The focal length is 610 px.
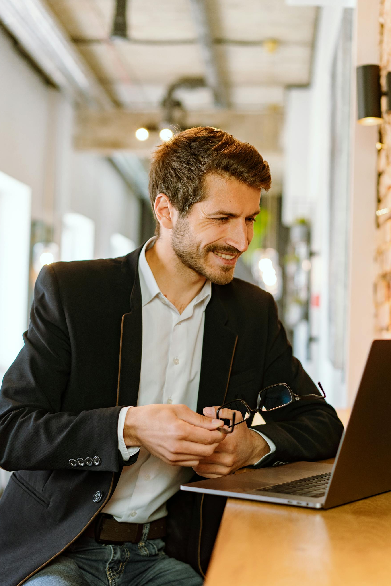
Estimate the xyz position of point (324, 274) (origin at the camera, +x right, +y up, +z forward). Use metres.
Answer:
(1.03, 0.15, 4.85)

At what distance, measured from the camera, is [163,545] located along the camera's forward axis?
1.45 m

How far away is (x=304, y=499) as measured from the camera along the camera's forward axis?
98 centimetres

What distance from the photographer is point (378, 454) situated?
3.36ft

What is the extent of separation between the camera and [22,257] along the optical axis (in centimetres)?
669

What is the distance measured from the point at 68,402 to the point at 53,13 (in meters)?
5.36

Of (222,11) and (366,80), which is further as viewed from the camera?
(222,11)

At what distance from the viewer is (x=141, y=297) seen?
155 cm

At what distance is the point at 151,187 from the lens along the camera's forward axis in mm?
1758

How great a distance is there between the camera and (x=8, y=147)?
6.09m

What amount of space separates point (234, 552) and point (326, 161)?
4228 millimetres

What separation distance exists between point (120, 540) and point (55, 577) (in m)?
0.22

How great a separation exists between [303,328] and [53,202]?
4207mm

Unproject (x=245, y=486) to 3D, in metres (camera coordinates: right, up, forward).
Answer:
(0.09, -0.34, 1.08)

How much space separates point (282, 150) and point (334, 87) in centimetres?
394

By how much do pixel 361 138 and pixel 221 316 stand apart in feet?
4.67

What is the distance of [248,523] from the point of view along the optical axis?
0.91 m

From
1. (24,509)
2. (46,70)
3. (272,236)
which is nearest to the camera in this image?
(24,509)

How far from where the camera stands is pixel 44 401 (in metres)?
1.35

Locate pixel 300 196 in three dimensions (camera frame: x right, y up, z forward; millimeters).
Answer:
(1189, 1097, 6870)

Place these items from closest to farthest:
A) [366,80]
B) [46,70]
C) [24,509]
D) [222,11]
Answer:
[24,509]
[366,80]
[222,11]
[46,70]

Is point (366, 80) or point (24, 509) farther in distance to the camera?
point (366, 80)

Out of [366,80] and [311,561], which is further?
[366,80]
